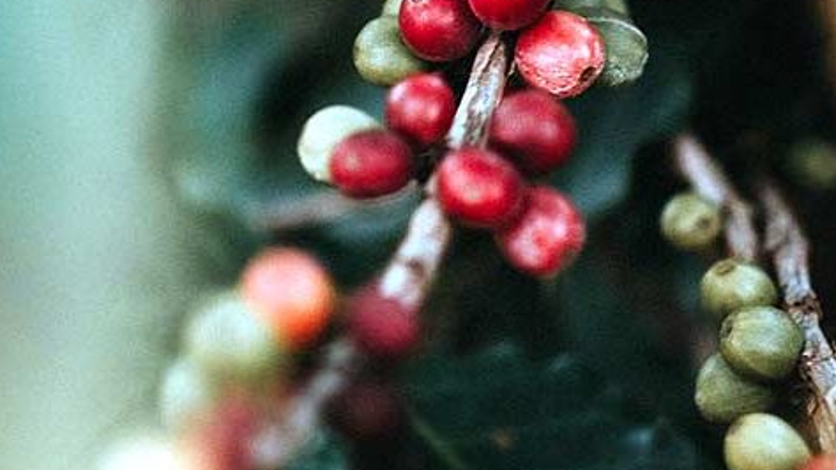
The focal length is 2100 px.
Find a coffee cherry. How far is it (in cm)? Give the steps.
Location: (290, 294)
Endpoints: (257, 255), (322, 333)
Span in the image = √((322 - 257)² + (333 - 255)²) = 102 px
Real span ≈ 1.4 cm
Depth = focal length · real span / span in the image = 2100 · 1.4 / 102 = 28.8 cm
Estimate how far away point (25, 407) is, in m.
0.277
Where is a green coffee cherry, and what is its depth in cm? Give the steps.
Location: (232, 343)
Endpoints: (193, 315), (276, 373)
Span in the image = √((276 - 193)² + (373 - 315)²) = 101 px
Real span ≈ 1.4 cm
Depth = focal length · real span / span in the image = 2100 · 1.4 / 101 = 29.1 cm
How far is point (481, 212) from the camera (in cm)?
32.0
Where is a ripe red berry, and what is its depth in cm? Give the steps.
Location: (543, 234)
Endpoints: (520, 271), (566, 197)
Span in the image = √((566 - 520)² + (271 - 197)²) = 87 px
Real span ≈ 1.4 cm
Depth = focal length · real span / span in the image = 2100 · 1.4 / 87 = 33.8 cm
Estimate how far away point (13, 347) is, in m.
0.273
